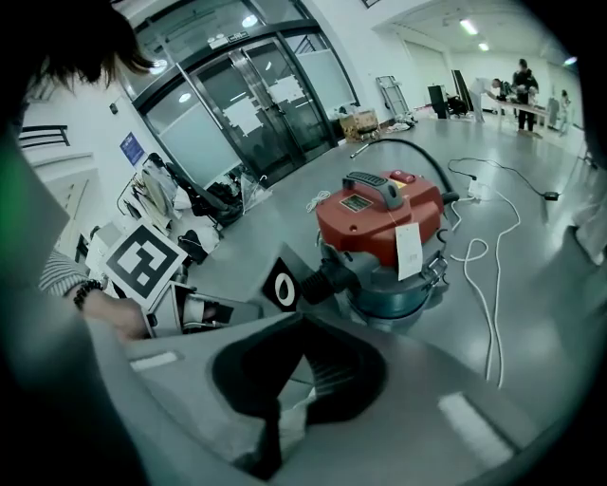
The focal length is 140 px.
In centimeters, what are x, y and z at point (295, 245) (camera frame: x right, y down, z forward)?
(-6.0, 1.8, 96.9)

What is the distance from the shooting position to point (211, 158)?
1867mm

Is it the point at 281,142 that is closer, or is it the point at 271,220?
the point at 271,220

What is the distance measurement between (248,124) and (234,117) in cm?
25.7

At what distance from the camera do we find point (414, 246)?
0.191 metres

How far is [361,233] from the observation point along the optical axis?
0.202 m

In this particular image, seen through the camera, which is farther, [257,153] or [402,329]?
[257,153]

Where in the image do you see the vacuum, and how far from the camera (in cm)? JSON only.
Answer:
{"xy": [384, 228], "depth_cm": 19.5}

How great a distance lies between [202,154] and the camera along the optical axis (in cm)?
177.4

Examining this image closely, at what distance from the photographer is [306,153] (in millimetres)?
2349

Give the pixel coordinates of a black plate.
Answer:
(282, 286)

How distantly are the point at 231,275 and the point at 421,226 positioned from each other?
124.7cm

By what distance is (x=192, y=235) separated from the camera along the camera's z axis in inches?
63.18

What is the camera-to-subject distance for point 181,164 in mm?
1704

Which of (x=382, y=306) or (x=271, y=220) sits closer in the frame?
(x=382, y=306)

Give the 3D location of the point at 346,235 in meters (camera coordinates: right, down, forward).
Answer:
(0.065, -0.010, 0.214)

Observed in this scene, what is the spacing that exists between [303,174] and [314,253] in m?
1.676

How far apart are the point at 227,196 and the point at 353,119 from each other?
103.09 inches

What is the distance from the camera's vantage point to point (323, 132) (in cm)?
225.8
